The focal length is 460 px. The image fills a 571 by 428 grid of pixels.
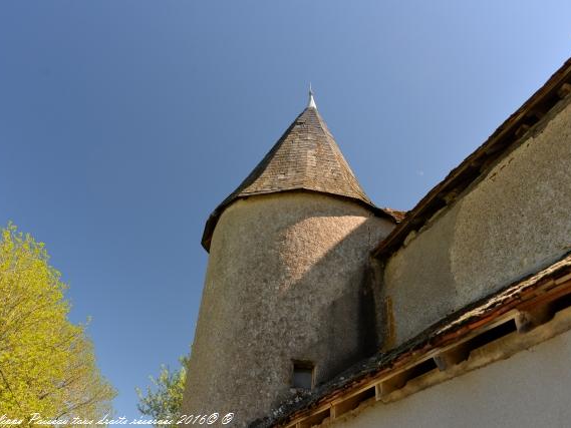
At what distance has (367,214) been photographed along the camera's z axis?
11.3 m

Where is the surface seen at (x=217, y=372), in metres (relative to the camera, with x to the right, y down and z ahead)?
(-1.30, 3.03, 8.85)

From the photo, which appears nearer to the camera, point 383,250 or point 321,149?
point 383,250

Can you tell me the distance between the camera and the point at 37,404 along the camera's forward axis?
1360cm

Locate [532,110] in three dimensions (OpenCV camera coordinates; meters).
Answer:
(3.58, -1.50, 6.60)

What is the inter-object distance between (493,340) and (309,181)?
23.7 ft

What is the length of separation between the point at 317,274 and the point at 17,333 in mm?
10329

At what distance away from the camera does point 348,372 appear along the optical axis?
27.6ft

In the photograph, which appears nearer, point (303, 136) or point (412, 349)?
point (412, 349)

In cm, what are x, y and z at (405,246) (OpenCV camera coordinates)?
(251, 67, 954)

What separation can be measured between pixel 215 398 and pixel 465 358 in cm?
536

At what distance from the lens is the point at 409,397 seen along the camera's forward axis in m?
5.23

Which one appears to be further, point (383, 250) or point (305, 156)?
point (305, 156)

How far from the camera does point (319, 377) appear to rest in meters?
8.72

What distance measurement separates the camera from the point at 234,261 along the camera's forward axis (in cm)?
1039

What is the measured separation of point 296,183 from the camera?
36.4 feet

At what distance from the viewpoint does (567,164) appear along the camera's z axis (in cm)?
602

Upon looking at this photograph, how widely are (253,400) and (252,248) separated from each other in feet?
10.8

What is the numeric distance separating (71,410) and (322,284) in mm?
12978

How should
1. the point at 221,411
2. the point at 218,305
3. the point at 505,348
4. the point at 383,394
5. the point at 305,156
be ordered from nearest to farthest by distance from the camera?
the point at 505,348 → the point at 383,394 → the point at 221,411 → the point at 218,305 → the point at 305,156

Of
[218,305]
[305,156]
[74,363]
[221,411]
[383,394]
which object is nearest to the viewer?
[383,394]

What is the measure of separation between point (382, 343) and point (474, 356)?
5010 millimetres

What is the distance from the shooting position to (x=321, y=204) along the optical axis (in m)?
10.9
